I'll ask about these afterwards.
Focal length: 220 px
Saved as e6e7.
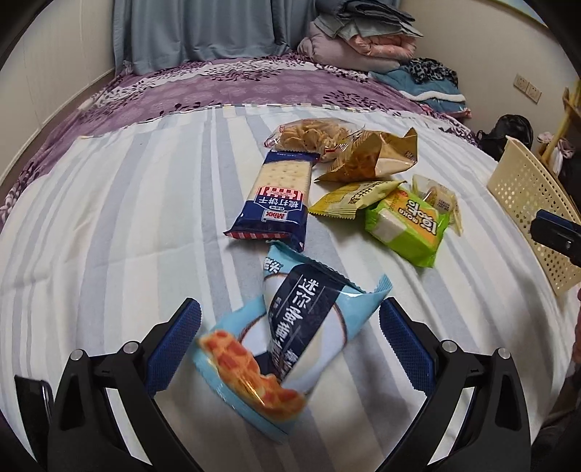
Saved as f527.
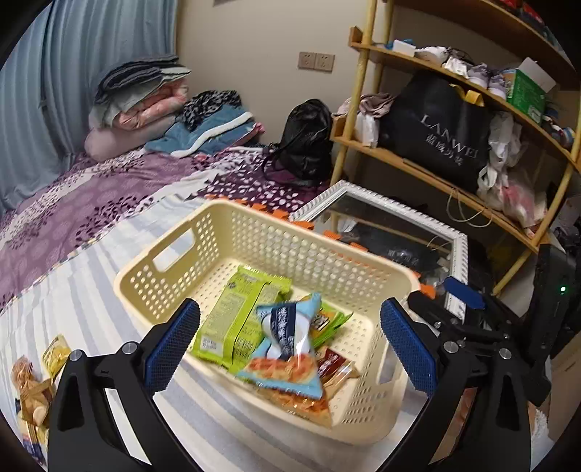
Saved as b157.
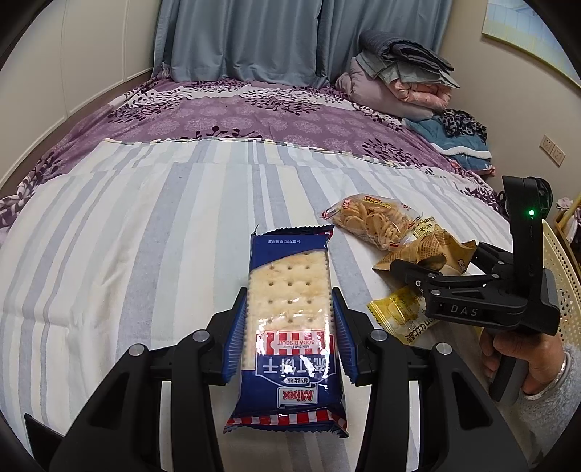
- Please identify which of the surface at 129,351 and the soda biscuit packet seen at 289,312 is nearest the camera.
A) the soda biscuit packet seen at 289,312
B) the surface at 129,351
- B
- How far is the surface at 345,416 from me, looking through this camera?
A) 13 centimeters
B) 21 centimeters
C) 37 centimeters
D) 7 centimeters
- D
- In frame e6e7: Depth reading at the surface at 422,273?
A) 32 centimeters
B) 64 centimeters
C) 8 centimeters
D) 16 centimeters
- D
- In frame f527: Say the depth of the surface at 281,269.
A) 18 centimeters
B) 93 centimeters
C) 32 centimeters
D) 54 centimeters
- C
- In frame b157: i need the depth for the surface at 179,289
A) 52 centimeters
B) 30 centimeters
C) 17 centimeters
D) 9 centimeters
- C
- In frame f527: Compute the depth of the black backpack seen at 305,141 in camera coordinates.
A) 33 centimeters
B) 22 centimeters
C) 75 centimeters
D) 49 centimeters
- C
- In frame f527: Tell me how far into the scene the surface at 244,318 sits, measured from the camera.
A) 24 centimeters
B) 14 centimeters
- A
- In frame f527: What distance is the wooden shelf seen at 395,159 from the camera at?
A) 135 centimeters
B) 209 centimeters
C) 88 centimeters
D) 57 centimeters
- D
